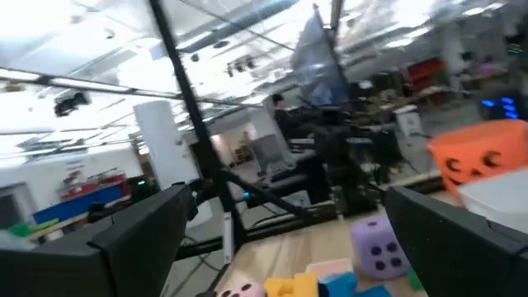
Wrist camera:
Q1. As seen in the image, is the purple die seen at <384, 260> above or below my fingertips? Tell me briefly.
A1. In the image, the purple die seen at <384, 260> is below the fingertips.

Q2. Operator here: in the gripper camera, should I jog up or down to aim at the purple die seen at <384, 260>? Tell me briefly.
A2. In the picture, down.

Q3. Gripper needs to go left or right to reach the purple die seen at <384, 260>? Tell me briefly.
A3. The answer is right.

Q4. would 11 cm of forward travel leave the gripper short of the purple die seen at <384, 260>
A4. Yep

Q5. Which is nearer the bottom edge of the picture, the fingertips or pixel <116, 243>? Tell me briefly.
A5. Pixel <116, 243> is nearer the bottom of the picture than the fingertips.

